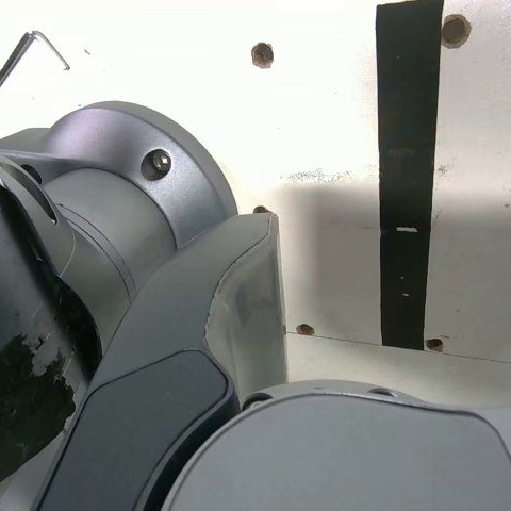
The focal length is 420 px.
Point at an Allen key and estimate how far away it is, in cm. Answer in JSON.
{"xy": [4, 73], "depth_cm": 19.0}
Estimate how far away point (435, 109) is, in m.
0.142
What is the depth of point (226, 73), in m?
0.158
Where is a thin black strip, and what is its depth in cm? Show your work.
Location: (405, 170)
Endpoints: (379, 172), (433, 175)
Size in pixels = √((433 - 379)² + (175 - 172)²) = 54 px
Actual size ≈ 2.0 cm
Distance = focal length × actual size / size in pixels = 420 × 2.0 / 54 = 15.6 cm
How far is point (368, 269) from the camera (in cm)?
18.7
